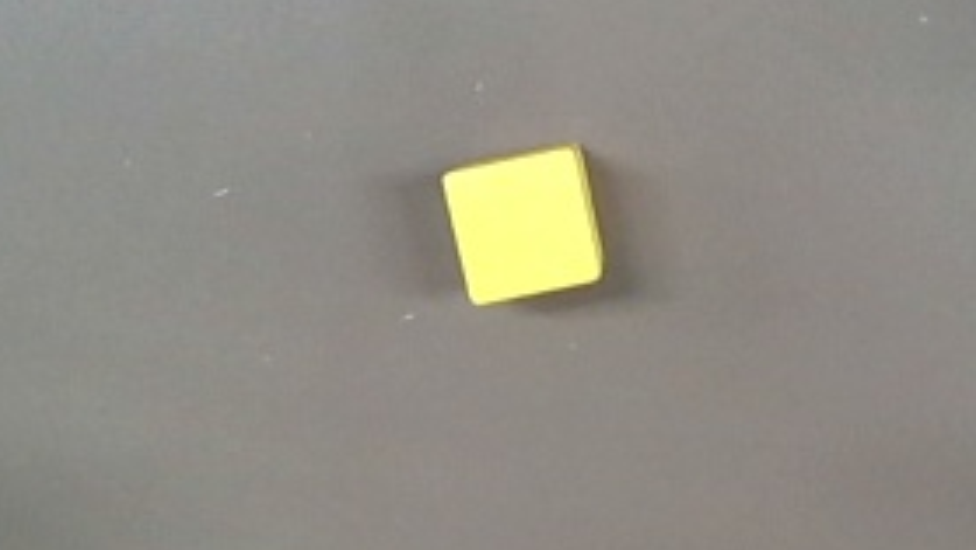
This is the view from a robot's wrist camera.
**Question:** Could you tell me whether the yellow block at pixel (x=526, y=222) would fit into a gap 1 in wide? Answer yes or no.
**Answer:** No

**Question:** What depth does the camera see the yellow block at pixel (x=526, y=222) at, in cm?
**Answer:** 49.4

